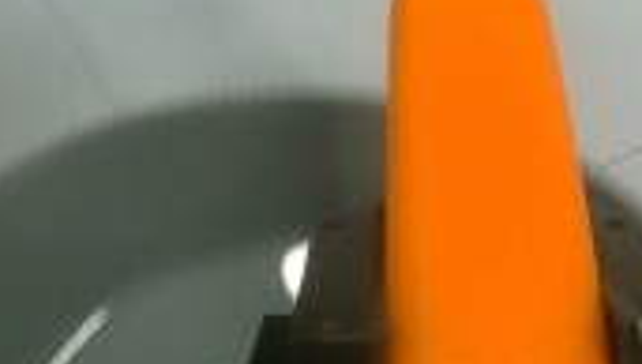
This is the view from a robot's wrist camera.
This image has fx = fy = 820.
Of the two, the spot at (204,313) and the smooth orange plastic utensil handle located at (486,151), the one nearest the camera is the smooth orange plastic utensil handle located at (486,151).
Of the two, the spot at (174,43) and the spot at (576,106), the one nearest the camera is the spot at (576,106).
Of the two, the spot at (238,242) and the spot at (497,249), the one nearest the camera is the spot at (497,249).
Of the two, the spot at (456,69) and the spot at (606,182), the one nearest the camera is the spot at (456,69).
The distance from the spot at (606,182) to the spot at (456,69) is 12 centimeters.
